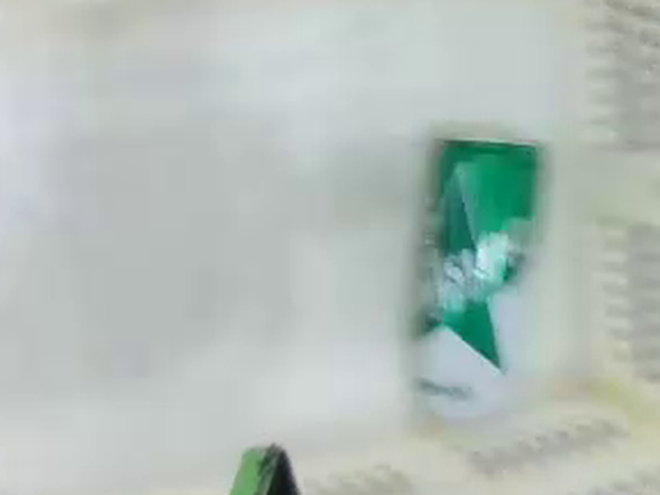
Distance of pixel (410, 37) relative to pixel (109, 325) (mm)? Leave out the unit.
200
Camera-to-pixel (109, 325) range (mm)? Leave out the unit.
393
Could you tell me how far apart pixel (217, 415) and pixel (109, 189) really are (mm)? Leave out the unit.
120
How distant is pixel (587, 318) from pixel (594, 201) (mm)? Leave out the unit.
65
